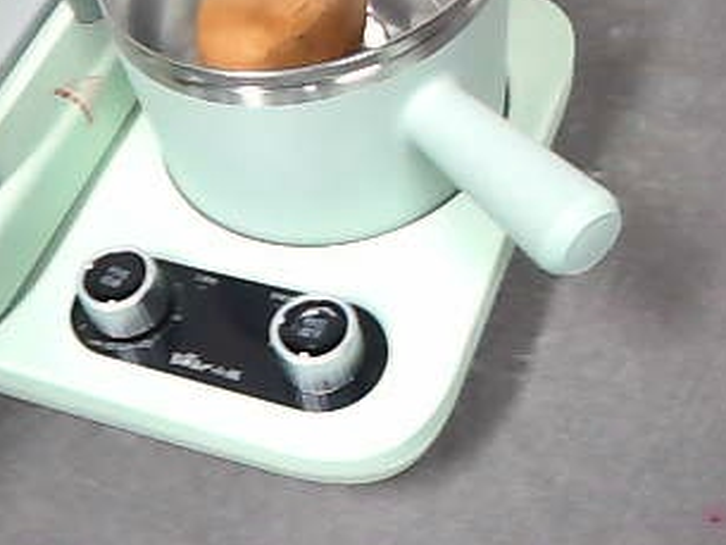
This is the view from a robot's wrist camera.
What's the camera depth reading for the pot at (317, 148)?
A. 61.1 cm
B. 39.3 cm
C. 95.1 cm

B

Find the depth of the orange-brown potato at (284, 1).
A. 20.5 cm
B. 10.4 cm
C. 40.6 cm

C

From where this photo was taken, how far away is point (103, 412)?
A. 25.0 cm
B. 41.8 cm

B

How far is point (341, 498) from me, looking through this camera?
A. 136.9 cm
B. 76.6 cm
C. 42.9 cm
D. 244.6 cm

C

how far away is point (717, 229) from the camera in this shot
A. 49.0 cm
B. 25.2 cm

A

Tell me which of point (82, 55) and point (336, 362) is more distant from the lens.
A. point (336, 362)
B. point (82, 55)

B

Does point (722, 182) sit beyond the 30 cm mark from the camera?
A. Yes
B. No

A

